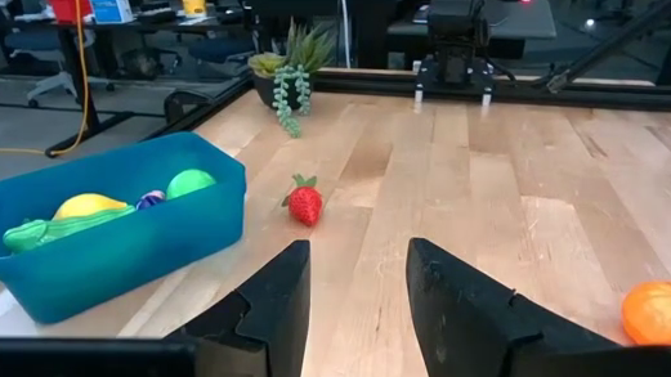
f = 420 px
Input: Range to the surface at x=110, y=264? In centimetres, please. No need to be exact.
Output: 29 centimetres
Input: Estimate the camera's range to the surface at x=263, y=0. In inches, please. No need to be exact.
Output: 42 inches
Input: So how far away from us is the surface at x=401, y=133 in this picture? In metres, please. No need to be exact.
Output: 0.57 metres
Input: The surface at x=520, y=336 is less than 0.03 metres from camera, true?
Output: no
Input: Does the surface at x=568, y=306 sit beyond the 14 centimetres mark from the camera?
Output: yes
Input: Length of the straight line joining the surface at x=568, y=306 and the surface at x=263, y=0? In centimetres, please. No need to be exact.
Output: 101 centimetres
